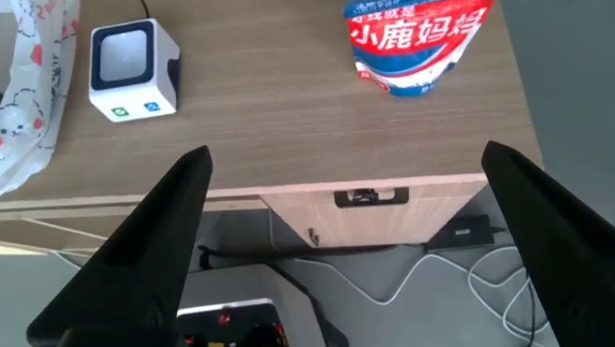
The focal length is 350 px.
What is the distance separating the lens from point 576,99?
1.124 meters

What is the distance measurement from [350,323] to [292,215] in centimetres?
58.2

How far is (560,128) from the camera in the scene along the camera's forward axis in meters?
1.096

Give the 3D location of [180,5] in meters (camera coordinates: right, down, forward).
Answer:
(-0.196, -0.260, 0.547)

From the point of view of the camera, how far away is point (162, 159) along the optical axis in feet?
1.493

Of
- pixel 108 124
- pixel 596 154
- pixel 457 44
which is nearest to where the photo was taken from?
pixel 457 44

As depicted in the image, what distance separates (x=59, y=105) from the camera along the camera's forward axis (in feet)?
1.606

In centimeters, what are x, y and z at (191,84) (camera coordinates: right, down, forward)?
(-16.1, -12.4, 49.2)

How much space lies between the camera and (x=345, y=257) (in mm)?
1102

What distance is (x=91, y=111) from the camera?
498mm

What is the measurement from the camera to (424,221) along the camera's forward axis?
28.12 inches

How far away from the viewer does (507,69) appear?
0.442 metres

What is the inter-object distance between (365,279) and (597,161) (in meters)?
0.804

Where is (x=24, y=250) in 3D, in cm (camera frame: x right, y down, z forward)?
(-87.9, 24.1, 110.6)

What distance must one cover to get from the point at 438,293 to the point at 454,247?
14.6 cm

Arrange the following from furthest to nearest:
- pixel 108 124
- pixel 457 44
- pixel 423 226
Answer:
pixel 423 226, pixel 108 124, pixel 457 44

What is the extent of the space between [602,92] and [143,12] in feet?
4.456

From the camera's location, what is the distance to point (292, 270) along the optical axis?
1.110 m

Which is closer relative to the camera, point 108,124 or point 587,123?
point 108,124

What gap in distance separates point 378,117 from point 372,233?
1.418ft

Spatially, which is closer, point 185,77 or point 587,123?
point 185,77

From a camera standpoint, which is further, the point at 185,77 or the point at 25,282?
the point at 25,282

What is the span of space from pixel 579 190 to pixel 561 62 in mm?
461
